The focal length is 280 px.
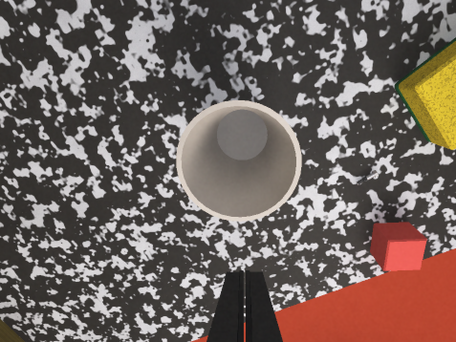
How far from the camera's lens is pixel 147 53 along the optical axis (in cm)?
23.8

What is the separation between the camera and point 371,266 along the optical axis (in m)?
0.285

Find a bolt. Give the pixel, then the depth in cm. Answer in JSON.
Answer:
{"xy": [367, 178], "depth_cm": 25.1}

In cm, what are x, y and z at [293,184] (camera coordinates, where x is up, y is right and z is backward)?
(-0.8, 3.8, -16.2)

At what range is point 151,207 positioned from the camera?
0.281 metres

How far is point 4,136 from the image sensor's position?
269 millimetres

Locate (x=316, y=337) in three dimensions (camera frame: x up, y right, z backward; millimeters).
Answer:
(-844, 443, -1329)

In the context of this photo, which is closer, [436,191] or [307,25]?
[307,25]

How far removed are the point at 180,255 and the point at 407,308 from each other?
4.648 ft

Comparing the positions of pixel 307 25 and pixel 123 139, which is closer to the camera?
pixel 307 25

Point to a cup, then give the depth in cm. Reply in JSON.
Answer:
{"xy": [238, 161], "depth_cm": 25.4}

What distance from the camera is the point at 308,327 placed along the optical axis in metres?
1.313

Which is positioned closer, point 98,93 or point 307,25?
point 307,25

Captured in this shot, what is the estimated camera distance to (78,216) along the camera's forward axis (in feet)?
0.951

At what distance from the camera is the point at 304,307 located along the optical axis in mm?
1274

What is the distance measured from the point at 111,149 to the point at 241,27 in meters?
0.155

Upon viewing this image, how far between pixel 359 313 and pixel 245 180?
139.3cm

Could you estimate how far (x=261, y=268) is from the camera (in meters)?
0.295

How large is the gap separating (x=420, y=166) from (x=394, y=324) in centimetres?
141.9

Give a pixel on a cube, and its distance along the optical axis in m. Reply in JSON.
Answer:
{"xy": [398, 247], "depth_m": 0.239}
